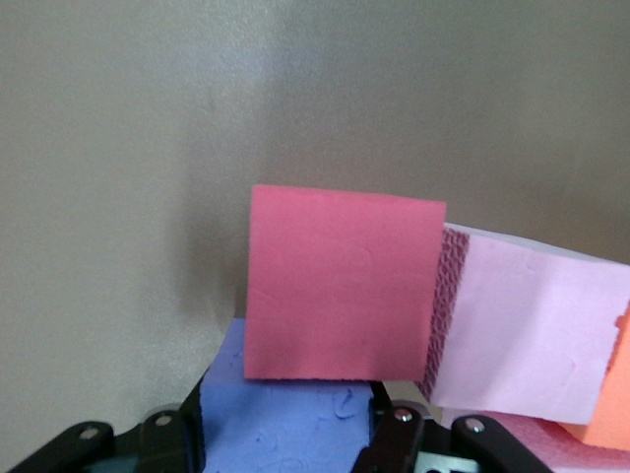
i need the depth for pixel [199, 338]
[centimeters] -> Somewhere near 17.4 centimeters.
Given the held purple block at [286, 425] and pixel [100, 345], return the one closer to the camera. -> It's the held purple block at [286, 425].
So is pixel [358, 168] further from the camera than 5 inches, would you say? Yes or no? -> yes
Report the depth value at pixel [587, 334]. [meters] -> Roughly 0.124 meters.
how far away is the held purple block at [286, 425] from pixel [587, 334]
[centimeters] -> They're about 10.2 centimeters apart.
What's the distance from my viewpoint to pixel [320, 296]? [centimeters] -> Maybe 10.8 centimeters.
